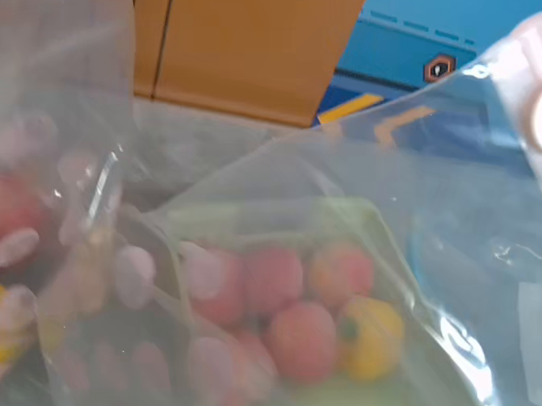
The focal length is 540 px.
### Tell me the distance from the camera to the surface at (253, 30). Answer in a sentence.
The range from the camera to the surface at (253, 30) is 618 millimeters.

### Checking: how far is the surface at (191, 36) from my camera right now? Answer in a sentence.
As far as I can tell, the surface at (191, 36) is 616 millimeters from the camera.

### Give me the depth of the surface at (199, 43). Tell me briefly.
The surface at (199, 43) sits 624 millimeters from the camera.

### Please tell me the depth of the surface at (271, 25) as seen from the camera. Answer in a sentence.
The camera's distance to the surface at (271, 25) comes out to 616 millimeters.

